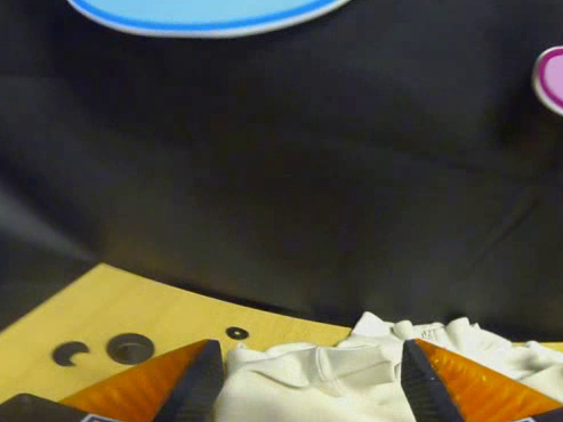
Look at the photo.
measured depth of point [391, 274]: 32.5 centimetres.
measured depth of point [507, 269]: 28.5 centimetres.
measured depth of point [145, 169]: 31.0 centimetres.
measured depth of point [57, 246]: 43.2 centimetres.
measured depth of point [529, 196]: 23.1 centimetres.
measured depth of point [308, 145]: 25.5 centimetres.
